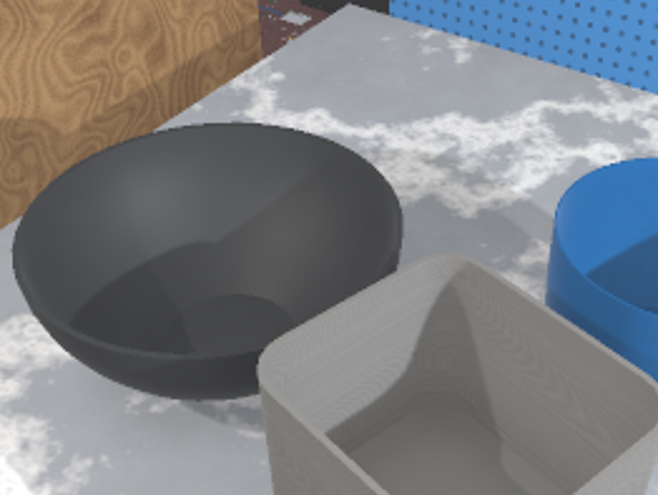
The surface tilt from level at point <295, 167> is 71°.
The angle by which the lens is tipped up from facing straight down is 52°.
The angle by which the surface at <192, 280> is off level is 37°.
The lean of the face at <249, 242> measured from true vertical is 48°.
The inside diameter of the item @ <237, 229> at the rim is 8.5 in.
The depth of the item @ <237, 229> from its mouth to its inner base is 3.7 in.
